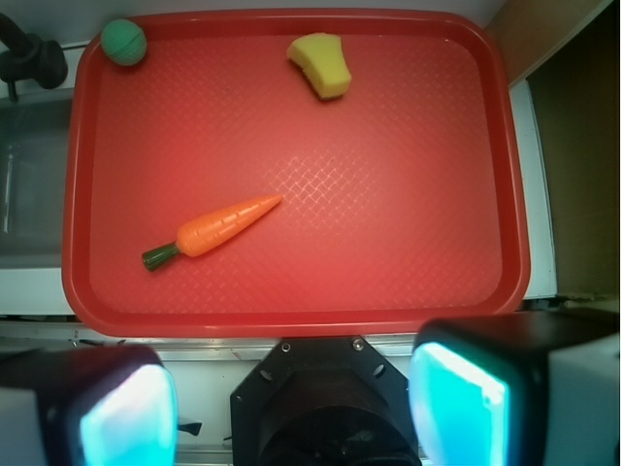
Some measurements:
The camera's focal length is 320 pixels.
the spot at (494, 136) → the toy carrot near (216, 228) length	27.7 centimeters
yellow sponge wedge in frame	Y
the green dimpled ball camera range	27.7 centimeters
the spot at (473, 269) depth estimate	29.5 centimeters
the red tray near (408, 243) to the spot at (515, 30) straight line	22.6 centimeters
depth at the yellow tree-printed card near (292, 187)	yellow tree-printed card not found
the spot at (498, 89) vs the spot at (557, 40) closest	the spot at (557, 40)
